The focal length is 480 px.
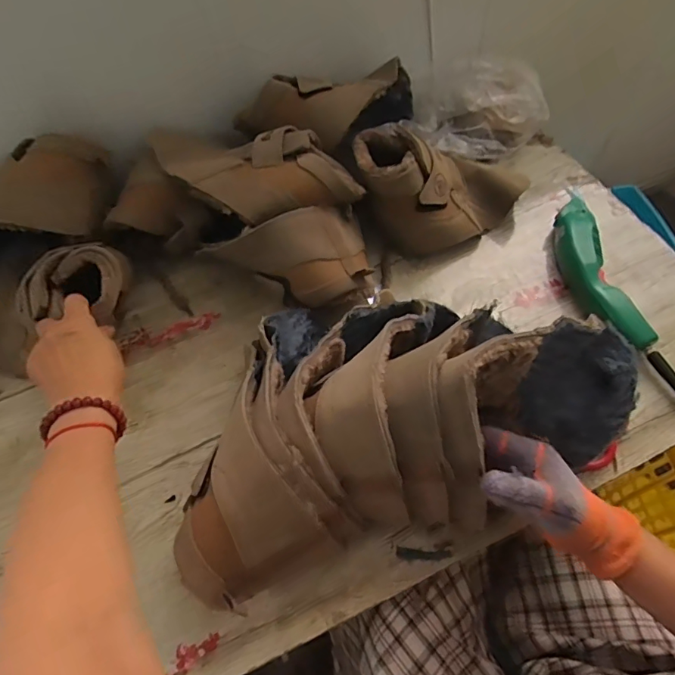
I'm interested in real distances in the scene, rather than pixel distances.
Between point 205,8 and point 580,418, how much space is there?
74.4cm

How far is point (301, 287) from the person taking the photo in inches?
21.05

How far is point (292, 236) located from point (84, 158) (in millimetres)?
263

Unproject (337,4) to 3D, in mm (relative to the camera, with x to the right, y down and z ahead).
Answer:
(1, -474, 678)

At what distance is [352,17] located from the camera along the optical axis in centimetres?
68.5

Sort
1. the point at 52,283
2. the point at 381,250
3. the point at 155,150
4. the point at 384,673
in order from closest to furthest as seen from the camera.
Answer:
1. the point at 384,673
2. the point at 52,283
3. the point at 155,150
4. the point at 381,250

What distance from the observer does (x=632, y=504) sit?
2.636ft

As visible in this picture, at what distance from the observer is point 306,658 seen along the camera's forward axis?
2.428ft

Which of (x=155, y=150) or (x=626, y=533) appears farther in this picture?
(x=155, y=150)

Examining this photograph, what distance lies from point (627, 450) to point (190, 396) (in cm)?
47.2

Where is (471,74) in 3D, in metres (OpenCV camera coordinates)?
(0.195, -0.382, 0.692)

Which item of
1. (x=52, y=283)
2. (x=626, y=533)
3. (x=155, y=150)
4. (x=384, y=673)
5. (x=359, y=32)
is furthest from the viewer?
(x=359, y=32)

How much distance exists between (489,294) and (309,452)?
1.123 ft

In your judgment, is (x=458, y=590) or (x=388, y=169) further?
(x=388, y=169)

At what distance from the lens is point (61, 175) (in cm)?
54.4

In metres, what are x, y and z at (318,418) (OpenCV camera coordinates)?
(-0.014, 0.063, 0.371)

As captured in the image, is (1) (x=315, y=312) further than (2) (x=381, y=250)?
No

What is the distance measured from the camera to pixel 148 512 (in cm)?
48.5

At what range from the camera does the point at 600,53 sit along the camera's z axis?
120.7 cm

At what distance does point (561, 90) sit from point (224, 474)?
1458 millimetres

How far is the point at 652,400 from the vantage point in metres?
0.511

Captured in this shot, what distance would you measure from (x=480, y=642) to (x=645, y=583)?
17.6 cm

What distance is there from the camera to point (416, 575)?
1.446 feet
